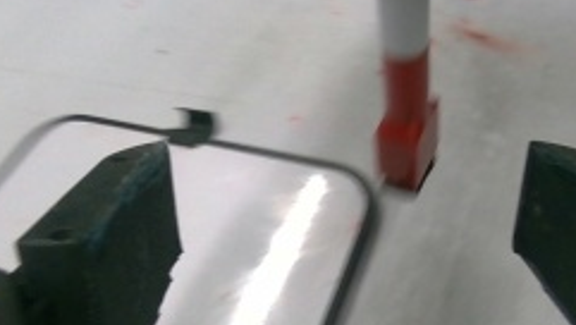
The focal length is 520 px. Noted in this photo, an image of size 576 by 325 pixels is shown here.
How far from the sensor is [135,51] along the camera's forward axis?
280 millimetres

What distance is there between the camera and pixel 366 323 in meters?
0.157

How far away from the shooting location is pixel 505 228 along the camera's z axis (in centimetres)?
17.0

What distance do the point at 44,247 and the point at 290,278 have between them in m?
0.106

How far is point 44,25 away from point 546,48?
10.59 inches

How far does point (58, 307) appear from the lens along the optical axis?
0.248 feet

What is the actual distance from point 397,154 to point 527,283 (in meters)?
0.066

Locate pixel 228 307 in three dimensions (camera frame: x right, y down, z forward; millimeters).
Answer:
(-19, 47, 167)

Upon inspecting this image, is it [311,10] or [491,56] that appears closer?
[491,56]

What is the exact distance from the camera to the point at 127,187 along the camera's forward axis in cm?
9.1

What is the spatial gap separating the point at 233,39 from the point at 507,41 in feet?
0.431

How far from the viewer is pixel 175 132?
0.737ft

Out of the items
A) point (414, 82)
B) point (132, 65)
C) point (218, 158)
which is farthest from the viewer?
point (132, 65)

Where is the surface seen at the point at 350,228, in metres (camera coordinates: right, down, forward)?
(0.022, 0.023, 0.178)

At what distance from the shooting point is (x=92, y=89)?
0.870 feet

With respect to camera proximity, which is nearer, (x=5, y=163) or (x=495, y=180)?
(x=495, y=180)

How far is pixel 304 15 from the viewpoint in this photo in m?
0.271

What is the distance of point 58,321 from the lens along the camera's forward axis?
0.250ft

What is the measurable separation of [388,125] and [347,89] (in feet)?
0.330

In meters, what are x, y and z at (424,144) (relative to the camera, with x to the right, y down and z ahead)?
(0.035, -0.004, 0.132)

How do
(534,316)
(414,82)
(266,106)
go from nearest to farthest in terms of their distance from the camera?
(414,82), (534,316), (266,106)

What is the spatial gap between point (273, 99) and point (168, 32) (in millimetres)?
86
